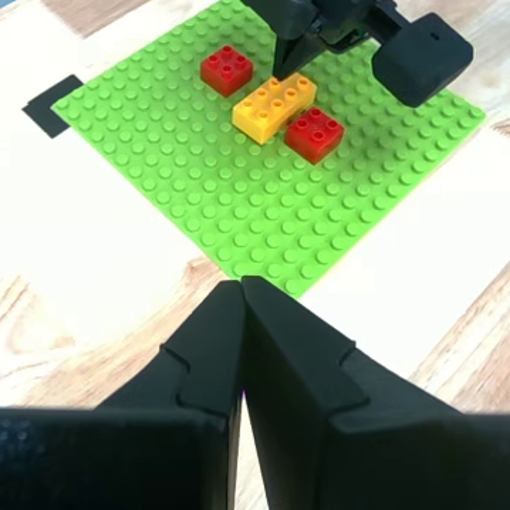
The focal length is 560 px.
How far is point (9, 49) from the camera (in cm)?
50.8
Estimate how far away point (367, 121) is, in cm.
44.9
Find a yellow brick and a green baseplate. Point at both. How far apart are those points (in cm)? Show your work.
Yellow brick: at (274, 101), depth ≈ 42.9 cm
Green baseplate: at (272, 215), depth ≈ 39.9 cm
Gap across the image ≈ 8.7 cm
Depth gap = 42.9 - 39.9 = 3.0 cm
Total distance = √(gap across the image² + depth gap²) = √(8.7² + 3.0²) = 9.2 cm
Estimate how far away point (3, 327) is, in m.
0.36
